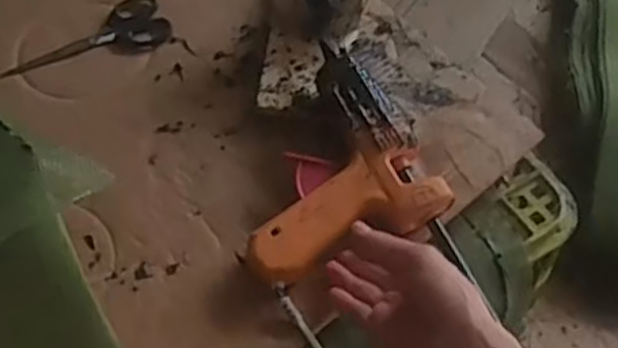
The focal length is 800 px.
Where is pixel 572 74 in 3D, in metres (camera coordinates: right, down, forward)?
(0.360, -0.137, 1.074)

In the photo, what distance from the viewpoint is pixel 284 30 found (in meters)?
0.726

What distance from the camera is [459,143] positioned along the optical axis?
676 millimetres

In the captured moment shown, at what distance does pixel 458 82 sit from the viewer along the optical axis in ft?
2.344

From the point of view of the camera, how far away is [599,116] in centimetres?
99.0

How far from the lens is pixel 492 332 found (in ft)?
1.527

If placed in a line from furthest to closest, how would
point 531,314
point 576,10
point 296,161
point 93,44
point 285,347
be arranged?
point 576,10 > point 531,314 > point 93,44 > point 296,161 > point 285,347

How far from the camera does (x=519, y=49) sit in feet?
3.867

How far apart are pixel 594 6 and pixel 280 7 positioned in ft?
2.065

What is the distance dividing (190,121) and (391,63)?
0.192 meters

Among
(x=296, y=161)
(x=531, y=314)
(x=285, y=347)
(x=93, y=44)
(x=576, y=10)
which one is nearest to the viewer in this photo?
(x=285, y=347)

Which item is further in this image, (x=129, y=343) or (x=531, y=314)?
(x=531, y=314)

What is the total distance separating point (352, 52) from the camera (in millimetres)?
739

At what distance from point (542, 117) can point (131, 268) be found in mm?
663

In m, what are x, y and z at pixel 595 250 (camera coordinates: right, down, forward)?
(0.349, 0.093, 0.961)

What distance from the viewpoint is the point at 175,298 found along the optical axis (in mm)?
606

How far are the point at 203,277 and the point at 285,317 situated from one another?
7.4 cm

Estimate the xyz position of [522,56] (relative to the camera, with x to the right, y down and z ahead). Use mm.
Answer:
(318, -176, 1174)

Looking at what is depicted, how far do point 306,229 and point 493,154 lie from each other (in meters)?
0.184

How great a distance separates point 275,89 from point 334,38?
0.238 ft

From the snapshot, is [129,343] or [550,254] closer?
[129,343]

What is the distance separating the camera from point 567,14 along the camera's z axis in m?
1.160

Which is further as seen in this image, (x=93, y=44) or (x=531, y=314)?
(x=531, y=314)
